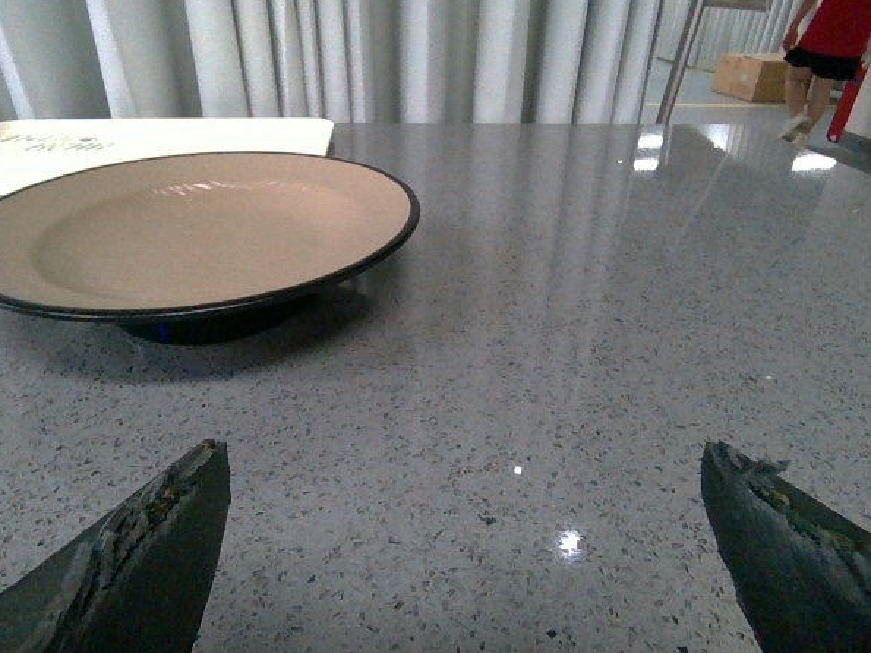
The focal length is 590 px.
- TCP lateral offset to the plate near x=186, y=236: 14 centimetres to the left
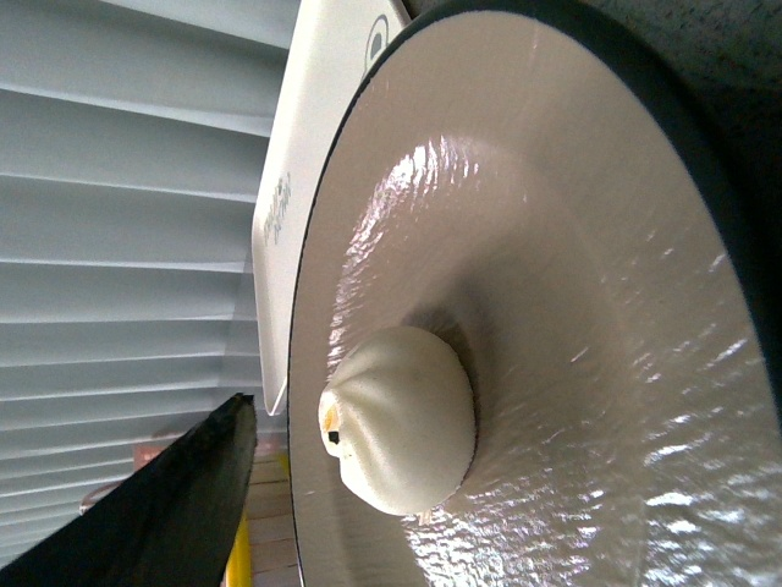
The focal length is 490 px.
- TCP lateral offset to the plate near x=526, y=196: 2 centimetres to the right
